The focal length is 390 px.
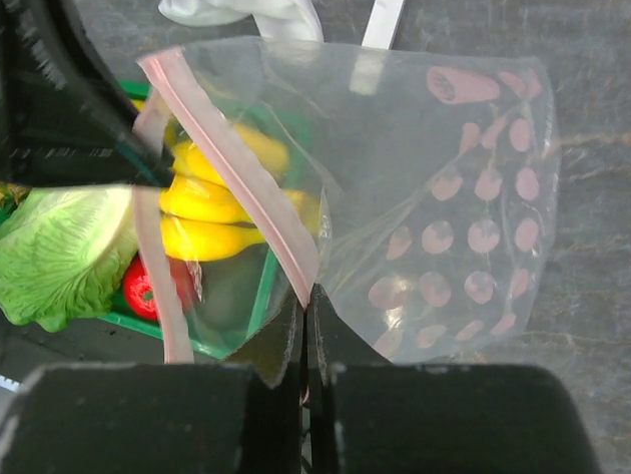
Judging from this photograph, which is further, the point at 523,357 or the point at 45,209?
the point at 523,357

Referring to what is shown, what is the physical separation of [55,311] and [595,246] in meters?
0.518

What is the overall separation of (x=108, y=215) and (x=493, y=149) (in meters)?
0.370

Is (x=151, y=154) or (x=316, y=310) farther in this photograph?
(x=151, y=154)

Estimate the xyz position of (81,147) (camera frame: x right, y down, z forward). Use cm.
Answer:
(-12.0, -4.6, 19.7)

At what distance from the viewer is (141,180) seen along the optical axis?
22.6 centimetres

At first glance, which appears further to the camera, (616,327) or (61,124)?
(616,327)

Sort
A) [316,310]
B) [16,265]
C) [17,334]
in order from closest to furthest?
[316,310]
[16,265]
[17,334]

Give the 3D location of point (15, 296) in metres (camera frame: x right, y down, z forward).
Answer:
(-0.251, 0.049, 0.322)

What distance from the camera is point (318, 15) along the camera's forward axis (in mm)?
438

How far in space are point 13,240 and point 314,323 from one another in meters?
0.324

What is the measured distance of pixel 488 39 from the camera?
1.346 feet

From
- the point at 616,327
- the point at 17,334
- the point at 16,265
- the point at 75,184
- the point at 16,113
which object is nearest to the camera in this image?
the point at 16,113

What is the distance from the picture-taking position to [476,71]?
410 millimetres

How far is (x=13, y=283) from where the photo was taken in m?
0.315

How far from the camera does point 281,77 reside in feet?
1.354

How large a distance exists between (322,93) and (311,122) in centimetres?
3.6

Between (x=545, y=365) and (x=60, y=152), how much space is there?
0.443m

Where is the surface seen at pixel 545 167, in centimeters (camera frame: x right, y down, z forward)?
(23.4, -7.0, 39.8)

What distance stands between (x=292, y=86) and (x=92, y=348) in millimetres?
384

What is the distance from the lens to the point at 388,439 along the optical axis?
0.031 meters

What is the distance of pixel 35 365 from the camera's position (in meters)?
0.472

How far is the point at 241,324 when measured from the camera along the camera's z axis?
0.389 m
